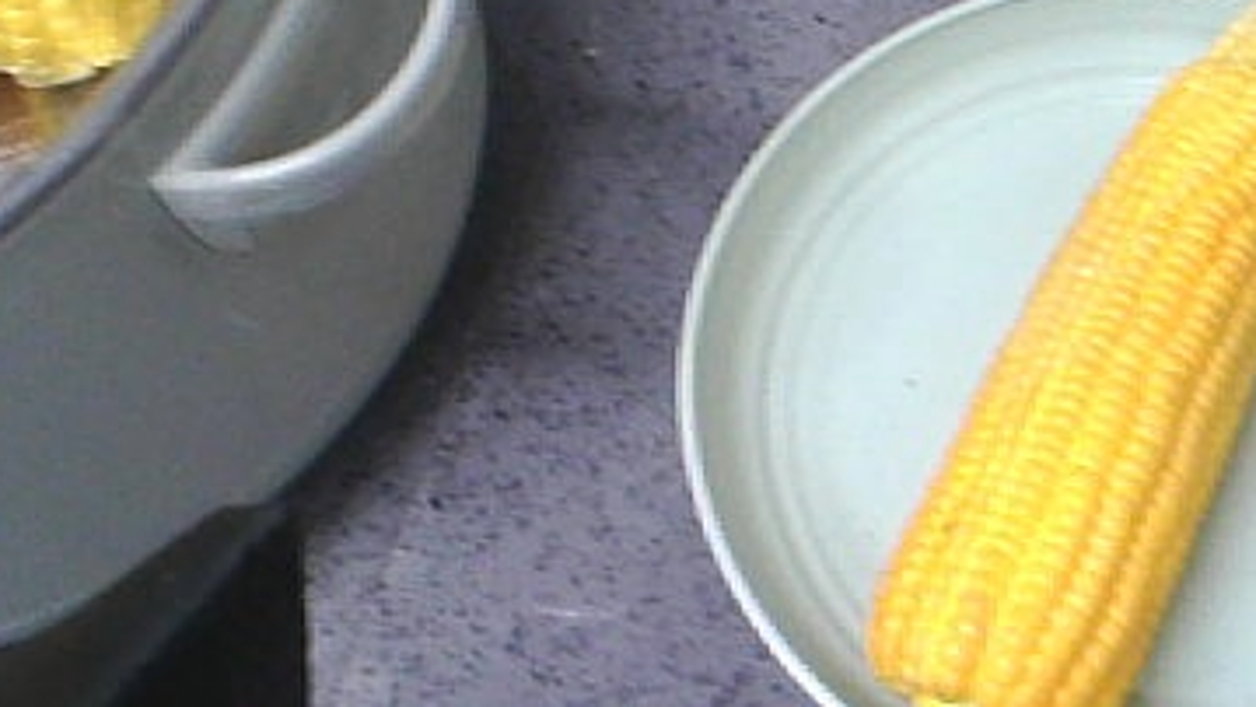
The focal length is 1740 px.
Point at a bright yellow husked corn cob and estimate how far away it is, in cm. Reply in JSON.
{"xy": [1044, 544], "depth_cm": 32.5}
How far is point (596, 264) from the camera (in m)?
0.422
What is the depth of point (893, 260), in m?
0.403
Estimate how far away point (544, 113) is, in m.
0.446
